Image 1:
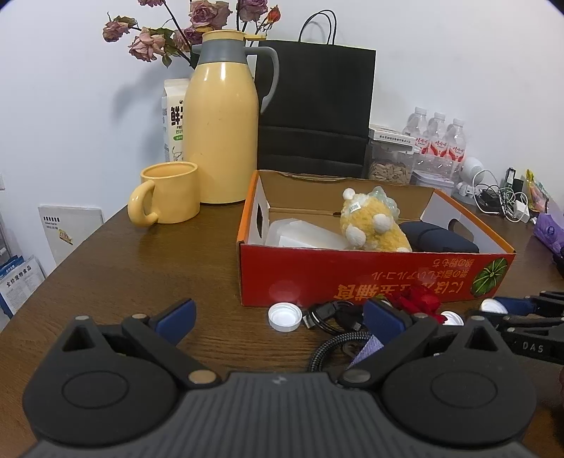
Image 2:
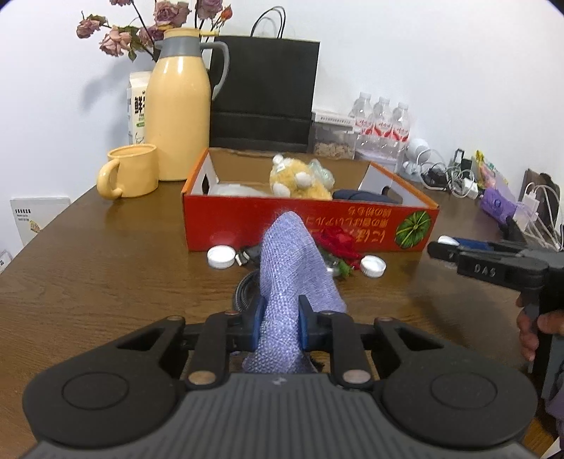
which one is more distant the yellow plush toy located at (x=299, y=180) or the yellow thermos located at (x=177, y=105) The yellow thermos.
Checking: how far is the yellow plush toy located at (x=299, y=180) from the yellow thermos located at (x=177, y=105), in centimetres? Around 29.7 cm.
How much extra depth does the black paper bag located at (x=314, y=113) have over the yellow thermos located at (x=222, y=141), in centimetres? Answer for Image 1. Around 10.8 cm.
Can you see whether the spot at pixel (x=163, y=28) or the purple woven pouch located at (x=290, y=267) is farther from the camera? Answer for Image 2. The spot at pixel (x=163, y=28).
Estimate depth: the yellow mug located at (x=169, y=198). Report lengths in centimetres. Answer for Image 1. Around 36.3 cm.
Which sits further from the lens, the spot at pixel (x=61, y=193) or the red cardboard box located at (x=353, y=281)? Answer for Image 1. The spot at pixel (x=61, y=193).
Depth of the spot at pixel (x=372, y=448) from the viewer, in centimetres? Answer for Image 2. Around 3.5 cm.
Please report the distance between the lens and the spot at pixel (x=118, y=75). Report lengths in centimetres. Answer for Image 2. Around 56.2 cm.
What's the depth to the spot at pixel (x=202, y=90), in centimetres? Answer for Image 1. Around 36.8 cm.
